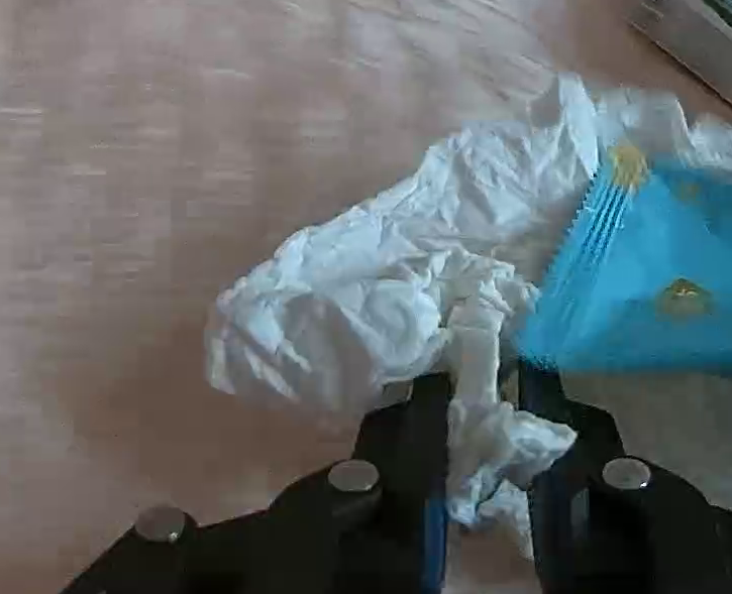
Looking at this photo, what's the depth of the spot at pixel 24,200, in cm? The depth is 19.0 cm.
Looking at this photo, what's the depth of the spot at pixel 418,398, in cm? The depth is 10.2 cm.
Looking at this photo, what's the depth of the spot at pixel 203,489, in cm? The depth is 15.1 cm.
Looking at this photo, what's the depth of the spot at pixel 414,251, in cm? The depth is 12.7 cm.
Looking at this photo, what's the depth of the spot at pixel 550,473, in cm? The depth is 8.4 cm.
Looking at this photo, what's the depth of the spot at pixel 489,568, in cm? The depth is 13.9 cm.
